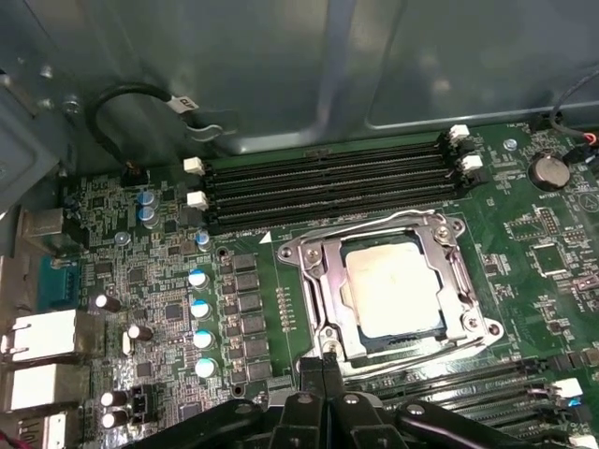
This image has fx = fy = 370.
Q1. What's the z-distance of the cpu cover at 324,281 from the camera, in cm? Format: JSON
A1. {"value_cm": 18.1}

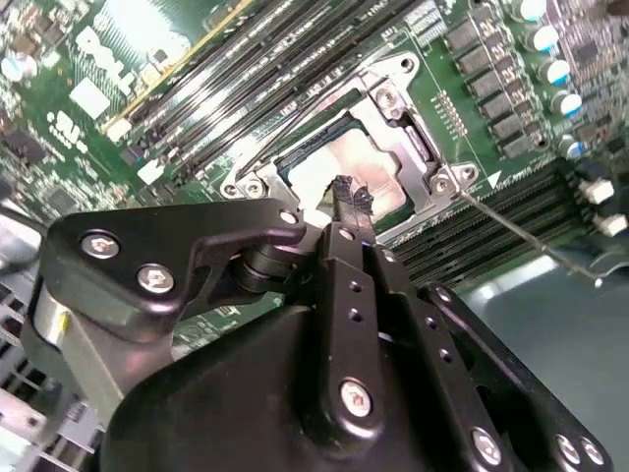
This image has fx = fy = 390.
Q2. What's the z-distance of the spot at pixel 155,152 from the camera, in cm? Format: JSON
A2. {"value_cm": 16.5}

